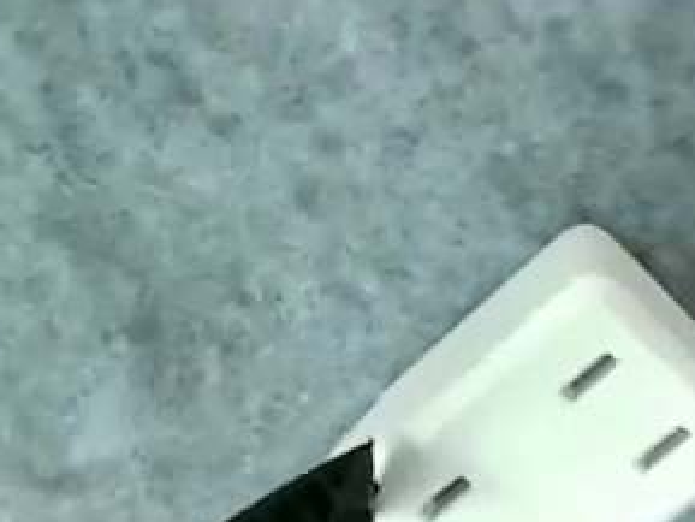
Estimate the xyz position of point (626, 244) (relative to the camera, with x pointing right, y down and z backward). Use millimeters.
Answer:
(34, -2, -132)

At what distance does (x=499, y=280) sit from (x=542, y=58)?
28mm

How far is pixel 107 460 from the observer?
0.499 ft

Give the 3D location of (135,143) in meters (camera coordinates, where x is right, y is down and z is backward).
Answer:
(-0.026, -0.014, -0.136)

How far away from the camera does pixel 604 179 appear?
12.9 cm

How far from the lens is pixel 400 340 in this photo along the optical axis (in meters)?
0.14

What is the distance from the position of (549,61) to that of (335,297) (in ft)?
0.13

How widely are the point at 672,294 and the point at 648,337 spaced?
16 mm

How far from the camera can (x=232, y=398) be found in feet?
0.48

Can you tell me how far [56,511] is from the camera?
0.512 feet

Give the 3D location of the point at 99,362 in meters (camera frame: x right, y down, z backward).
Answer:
(-0.033, 0.014, -0.147)

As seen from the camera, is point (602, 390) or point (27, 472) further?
point (27, 472)

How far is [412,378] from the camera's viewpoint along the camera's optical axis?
0.451 ft

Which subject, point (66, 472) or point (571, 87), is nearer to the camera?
point (571, 87)

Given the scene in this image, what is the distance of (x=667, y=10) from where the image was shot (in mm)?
122

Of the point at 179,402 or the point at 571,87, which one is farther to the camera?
the point at 179,402

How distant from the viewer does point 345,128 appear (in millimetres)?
131

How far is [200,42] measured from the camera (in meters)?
0.13

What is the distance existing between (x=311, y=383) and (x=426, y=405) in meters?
0.02

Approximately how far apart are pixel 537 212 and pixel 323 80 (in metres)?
0.03

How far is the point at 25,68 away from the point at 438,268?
0.06 m
